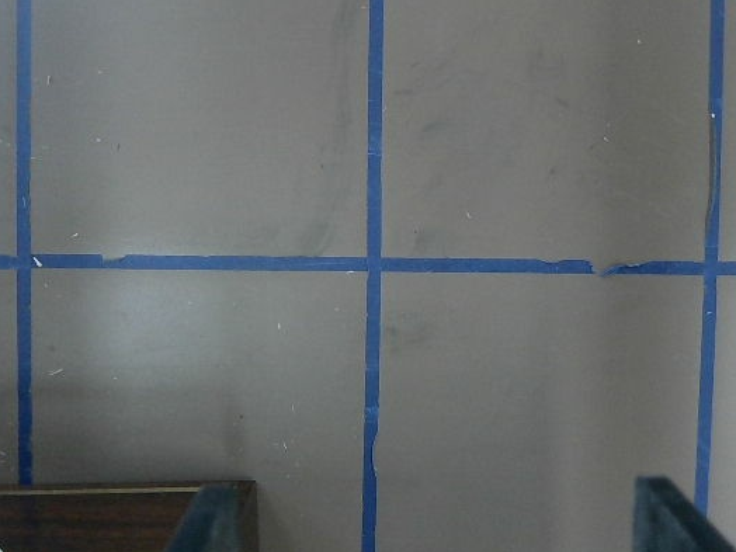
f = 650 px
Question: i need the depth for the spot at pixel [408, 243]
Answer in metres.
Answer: The spot at pixel [408, 243] sits about 0.453 meters away.

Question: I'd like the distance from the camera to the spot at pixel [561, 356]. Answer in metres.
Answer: Roughly 0.458 meters from the viewpoint.

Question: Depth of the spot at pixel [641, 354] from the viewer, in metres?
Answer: About 0.458 meters.

